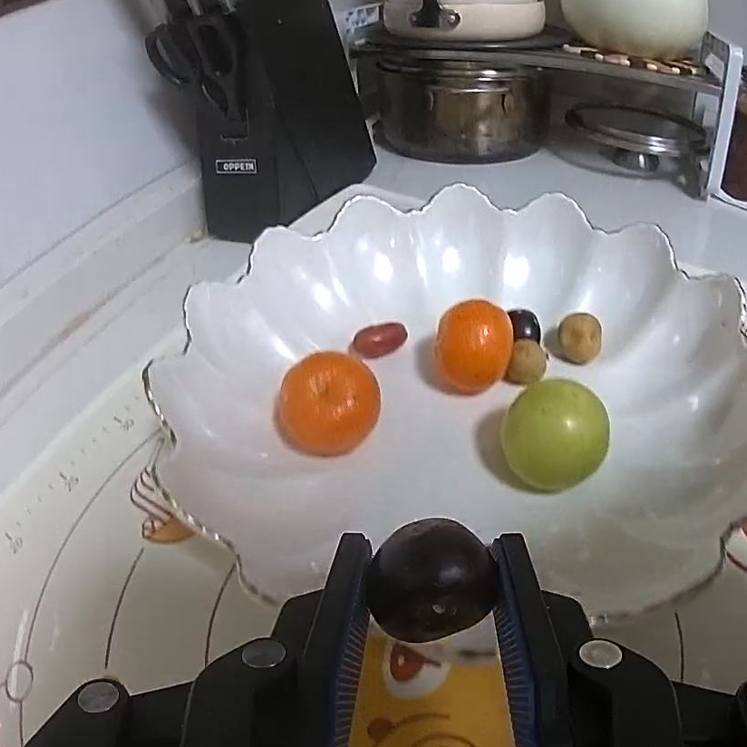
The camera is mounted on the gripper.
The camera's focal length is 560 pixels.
**width of the green apple at pixel (555,424)? Round it.**
Roughly 5cm

**Estimate depth: the dark plum-like fruit at pixel (429,579). Round it.**
Roughly 11cm

**Tell which is farther away: the green apple at pixel (555,424) or the white scalloped bowl at pixel (691,395).**
The white scalloped bowl

